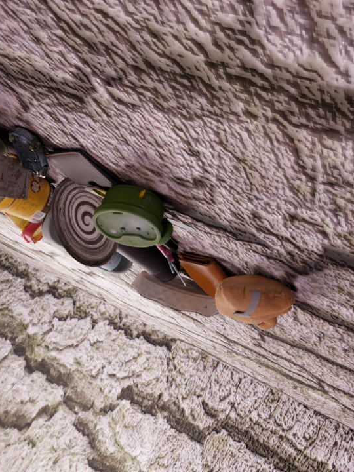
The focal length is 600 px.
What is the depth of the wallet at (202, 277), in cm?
121.0
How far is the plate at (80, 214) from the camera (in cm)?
113.2
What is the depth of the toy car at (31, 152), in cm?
105.2
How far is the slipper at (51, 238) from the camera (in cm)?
127.3
